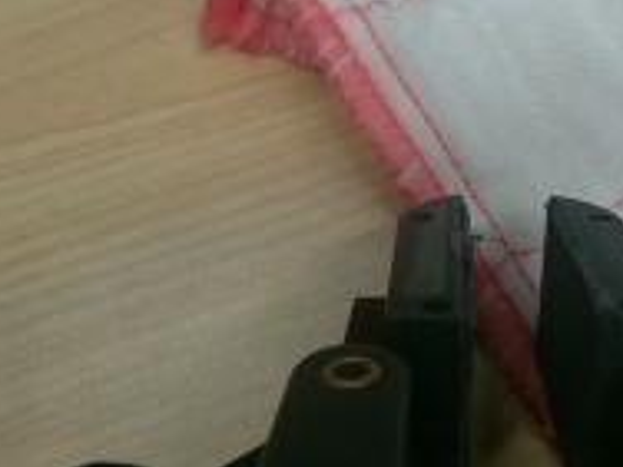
sensor-to-spot at pixel (x=114, y=81) distance ... 141 millimeters
camera range to the spot at pixel (x=551, y=163) ... 102 millimeters
the spot at pixel (x=521, y=8) range from camera ... 114 millimeters
closer: the spot at pixel (x=452, y=385) or the spot at pixel (x=137, y=183) ... the spot at pixel (x=452, y=385)
the spot at pixel (x=329, y=250) depth from viewpoint ... 119 millimeters
the spot at pixel (x=71, y=170) distance from lens ... 135 millimeters
point-to-point distance the spot at pixel (x=71, y=170)–the spot at pixel (x=329, y=250) ... 49 millimeters
